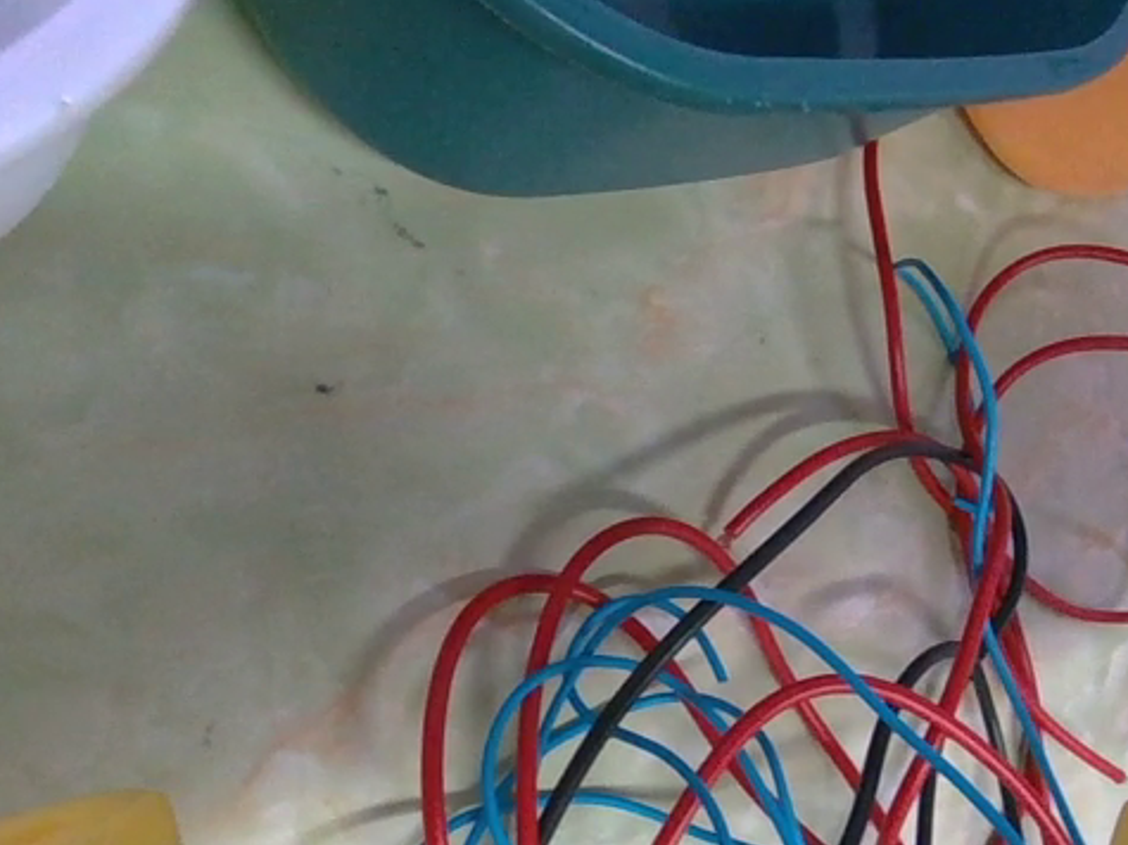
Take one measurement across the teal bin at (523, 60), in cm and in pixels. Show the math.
Physical size ≈ 13.4 cm
Edge pixels: (279, 59), (1119, 59)
Apparent size = 1119 - 279 = 840 px
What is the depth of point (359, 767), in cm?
14.0
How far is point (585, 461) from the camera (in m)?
0.17
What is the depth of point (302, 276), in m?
0.14
